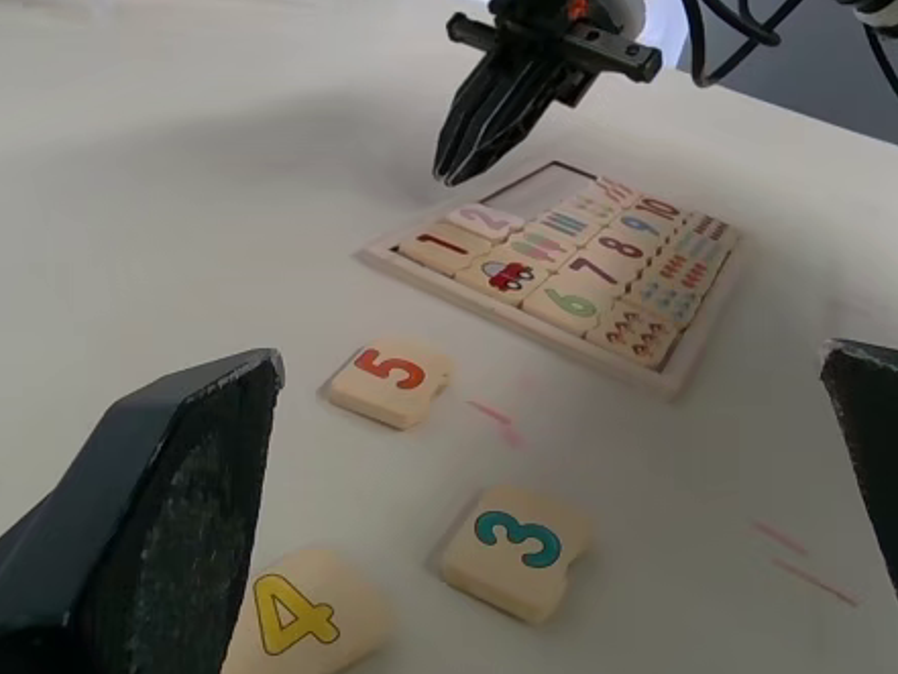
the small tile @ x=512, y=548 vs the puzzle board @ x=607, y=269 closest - The small tile
